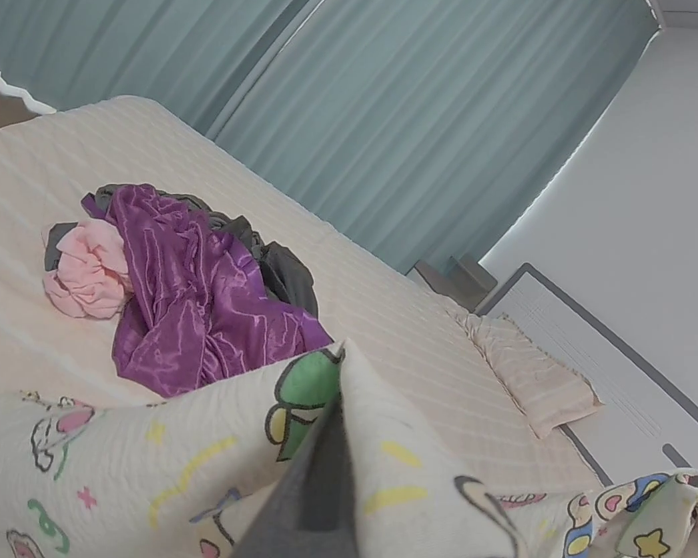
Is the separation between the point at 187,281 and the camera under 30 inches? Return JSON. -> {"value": true}
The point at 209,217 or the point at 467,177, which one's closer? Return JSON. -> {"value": "point at 209,217"}
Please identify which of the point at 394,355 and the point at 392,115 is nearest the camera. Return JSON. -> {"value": "point at 394,355"}
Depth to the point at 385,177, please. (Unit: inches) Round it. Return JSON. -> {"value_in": 67}
